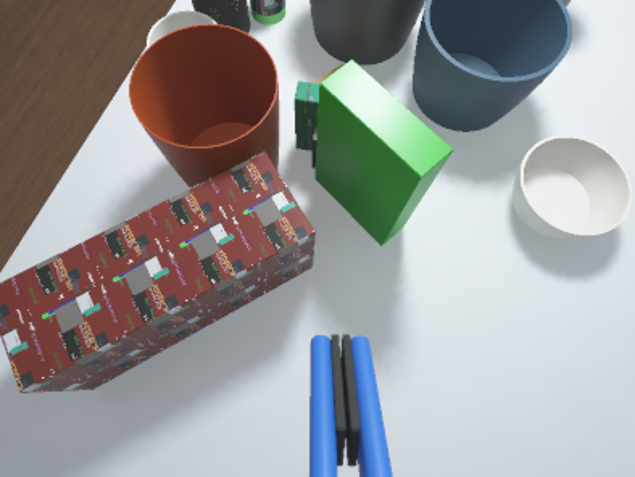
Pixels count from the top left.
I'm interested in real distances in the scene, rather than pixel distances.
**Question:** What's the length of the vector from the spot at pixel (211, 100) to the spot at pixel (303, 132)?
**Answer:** around 10.9 centimetres

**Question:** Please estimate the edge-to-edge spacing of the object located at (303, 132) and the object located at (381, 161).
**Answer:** around 2.3 centimetres

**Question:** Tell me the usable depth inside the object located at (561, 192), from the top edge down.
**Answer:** around 4.4 centimetres

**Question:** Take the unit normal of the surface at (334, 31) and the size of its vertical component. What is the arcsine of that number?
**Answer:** around 5°

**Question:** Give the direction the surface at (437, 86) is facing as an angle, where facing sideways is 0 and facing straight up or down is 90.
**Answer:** around 7°

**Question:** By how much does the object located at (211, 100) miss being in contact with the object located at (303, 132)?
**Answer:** around 1.6 centimetres

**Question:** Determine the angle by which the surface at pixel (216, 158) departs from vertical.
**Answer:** around 2°

